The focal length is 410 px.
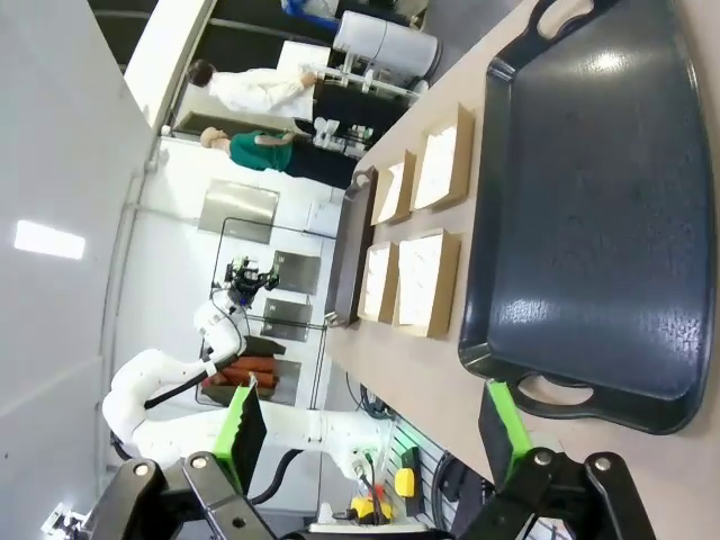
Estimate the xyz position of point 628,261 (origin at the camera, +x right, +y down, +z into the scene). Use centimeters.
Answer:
(19.9, -1.3, 25.9)

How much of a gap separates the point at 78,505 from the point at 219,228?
3119mm

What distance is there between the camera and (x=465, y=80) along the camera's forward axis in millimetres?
584

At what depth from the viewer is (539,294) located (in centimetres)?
35.6

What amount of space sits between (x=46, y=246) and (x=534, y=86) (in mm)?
2802

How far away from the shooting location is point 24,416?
187.6 cm

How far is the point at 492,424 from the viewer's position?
4.61 inches

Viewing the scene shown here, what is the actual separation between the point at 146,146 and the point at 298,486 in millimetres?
3998

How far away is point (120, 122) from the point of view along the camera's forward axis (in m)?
2.848

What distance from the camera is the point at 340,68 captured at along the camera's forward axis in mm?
3189

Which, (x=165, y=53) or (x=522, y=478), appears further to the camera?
(x=165, y=53)

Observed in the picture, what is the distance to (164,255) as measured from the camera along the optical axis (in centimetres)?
385.3

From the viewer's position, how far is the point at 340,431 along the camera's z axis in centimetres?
98.3

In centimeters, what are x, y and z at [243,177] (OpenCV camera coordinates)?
(-123.6, -106.7, 409.7)

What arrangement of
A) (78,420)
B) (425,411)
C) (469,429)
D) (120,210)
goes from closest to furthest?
(469,429) → (425,411) → (78,420) → (120,210)

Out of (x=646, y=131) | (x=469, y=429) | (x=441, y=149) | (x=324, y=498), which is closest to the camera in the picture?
(x=646, y=131)

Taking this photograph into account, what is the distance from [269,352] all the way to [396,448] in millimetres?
3231

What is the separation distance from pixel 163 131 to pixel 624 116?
179.44 inches

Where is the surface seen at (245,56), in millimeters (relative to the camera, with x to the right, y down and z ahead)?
(-1306, -2515, 4042)

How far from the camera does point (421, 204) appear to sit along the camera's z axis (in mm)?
627

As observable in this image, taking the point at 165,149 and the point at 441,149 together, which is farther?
the point at 165,149

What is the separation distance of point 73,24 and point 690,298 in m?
2.816
